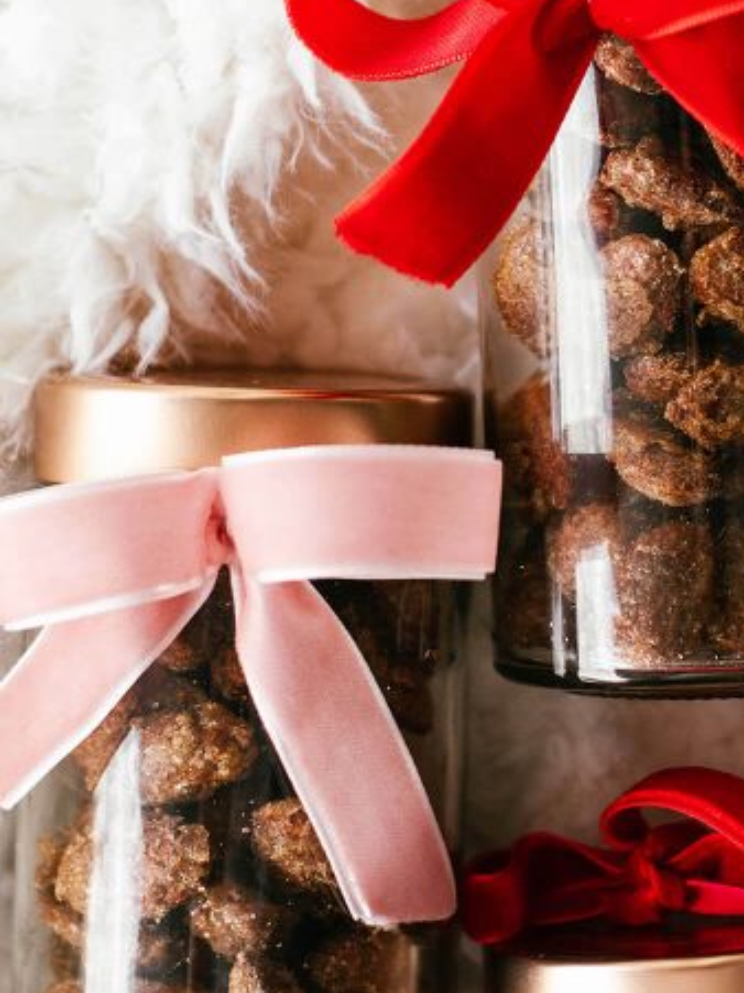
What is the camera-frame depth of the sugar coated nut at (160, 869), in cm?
45.6
